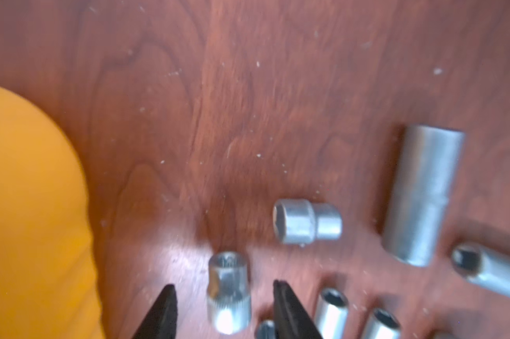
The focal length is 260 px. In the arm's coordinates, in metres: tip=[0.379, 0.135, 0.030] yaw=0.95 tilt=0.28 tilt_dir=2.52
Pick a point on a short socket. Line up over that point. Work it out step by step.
Short socket: at (228, 298)
Going straight down, the gripper lands at: (232, 291)
Offset right in the picture ≈ -0.002 m
Offset up in the picture ≈ -0.003 m
Picture right, in the arm's axes = (cos(yaw), sin(yaw)) = (cos(0.95), sin(0.95)) = (0.582, 0.813)
Picture up, in the arm's axes = (-sin(yaw), cos(yaw)) = (-0.813, 0.582)
Move = offset right · picture right + offset up · picture up = -0.002 · (0.582, 0.813) + (-0.003) · (-0.813, 0.582) = (0.001, -0.003) m
Goal = tip + move = (0.379, 0.135) + (0.001, -0.003) = (0.380, 0.132) m
Distance to move = √(0.001² + (-0.003)²) = 0.003 m
Lined up already (within 0.02 m)? 0.003 < 0.02, so yes
